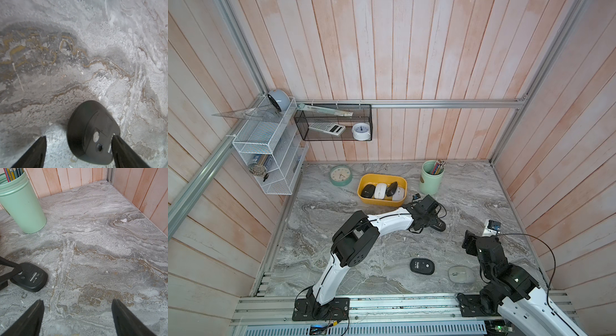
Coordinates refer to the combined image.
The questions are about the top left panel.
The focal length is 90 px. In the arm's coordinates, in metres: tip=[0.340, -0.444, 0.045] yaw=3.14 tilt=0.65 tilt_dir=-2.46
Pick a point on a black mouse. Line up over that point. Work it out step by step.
Black mouse: at (92, 131)
Going straight down, the gripper lands at: (79, 139)
Error right in the picture ~ 0.014 m
Error up in the picture ~ 0.006 m
Picture right, in the arm's axes = (cos(yaw), sin(yaw)) = (cos(3.14), sin(3.14)) = (-1.000, 0.002)
Picture up, in the arm's axes = (-sin(yaw), cos(yaw)) = (-0.002, -1.000)
Move = error right * picture right + error up * picture up = 0.014 * (-1.000, 0.002) + 0.006 * (-0.002, -1.000) = (-0.014, -0.006) m
Goal = tip + move = (0.340, -0.444) + (-0.014, -0.006) = (0.326, -0.450) m
Length of the move = sqrt((-0.014)**2 + (-0.006)**2) = 0.015 m
Lined up to begin with (within 0.02 m)? 0.015 < 0.02, so yes
